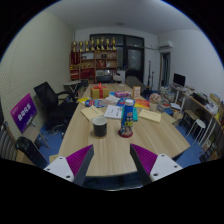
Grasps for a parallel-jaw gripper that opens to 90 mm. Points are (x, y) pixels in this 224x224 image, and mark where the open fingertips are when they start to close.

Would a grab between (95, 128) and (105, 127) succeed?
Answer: No

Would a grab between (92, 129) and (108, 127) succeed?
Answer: Yes

